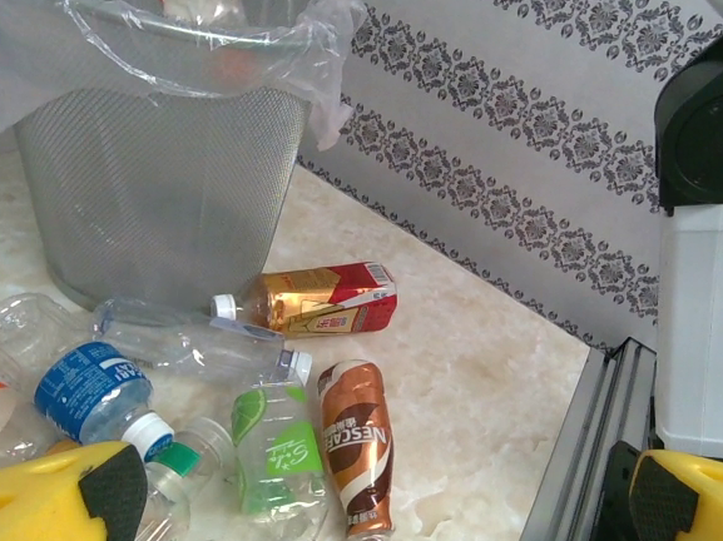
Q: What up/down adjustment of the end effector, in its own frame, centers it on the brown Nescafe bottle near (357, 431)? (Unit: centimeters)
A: You'd move 19.1 centimeters down.
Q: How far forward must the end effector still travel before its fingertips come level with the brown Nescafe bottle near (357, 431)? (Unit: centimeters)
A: Looks like 22.3 centimeters.
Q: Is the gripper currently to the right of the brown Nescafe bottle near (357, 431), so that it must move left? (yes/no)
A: Yes
